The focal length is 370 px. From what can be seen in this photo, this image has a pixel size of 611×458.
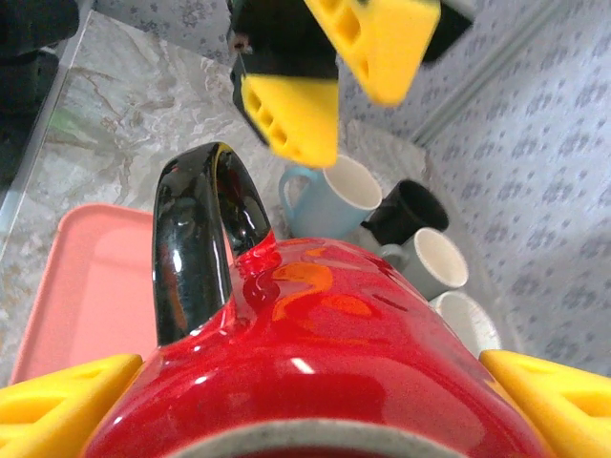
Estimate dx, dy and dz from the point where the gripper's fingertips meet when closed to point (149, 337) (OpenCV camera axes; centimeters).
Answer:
(-13.3, 5.5, 21.8)

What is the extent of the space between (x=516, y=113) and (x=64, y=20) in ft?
2.507

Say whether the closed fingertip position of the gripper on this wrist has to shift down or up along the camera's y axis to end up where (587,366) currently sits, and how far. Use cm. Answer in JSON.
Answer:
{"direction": "down", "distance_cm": 17.5}

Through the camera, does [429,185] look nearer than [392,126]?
Yes

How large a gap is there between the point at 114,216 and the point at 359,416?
363 millimetres

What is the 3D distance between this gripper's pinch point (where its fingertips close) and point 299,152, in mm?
124

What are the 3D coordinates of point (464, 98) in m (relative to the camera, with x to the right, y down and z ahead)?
(0.358, -0.297, 0.841)

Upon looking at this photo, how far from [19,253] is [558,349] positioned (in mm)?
732

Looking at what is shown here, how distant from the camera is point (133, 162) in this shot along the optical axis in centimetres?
41.4

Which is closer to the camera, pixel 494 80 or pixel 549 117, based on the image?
pixel 549 117

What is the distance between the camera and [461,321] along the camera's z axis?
43.2cm

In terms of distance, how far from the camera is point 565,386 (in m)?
0.070

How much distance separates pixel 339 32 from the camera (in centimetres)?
14.0

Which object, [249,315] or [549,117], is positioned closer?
[249,315]

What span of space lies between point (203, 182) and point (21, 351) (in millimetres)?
265

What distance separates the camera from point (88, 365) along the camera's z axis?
79 mm

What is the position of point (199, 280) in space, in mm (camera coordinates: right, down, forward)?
(-19, 9, 65)

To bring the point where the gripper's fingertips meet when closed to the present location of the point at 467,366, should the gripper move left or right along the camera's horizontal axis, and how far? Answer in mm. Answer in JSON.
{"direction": "right", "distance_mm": 27}

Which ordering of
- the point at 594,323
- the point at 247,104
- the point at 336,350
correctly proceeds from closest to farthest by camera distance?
the point at 336,350 → the point at 247,104 → the point at 594,323

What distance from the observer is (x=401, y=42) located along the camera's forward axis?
0.137 m

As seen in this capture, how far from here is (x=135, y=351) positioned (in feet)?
0.980

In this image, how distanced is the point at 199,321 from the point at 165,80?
552 mm

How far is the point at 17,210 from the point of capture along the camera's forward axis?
0.318m

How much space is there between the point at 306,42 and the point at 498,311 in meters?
0.588

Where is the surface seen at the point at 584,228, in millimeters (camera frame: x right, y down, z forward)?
(454, -2, 603)

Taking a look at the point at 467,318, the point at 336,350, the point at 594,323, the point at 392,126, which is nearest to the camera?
the point at 336,350

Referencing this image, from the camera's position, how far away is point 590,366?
1.840 feet
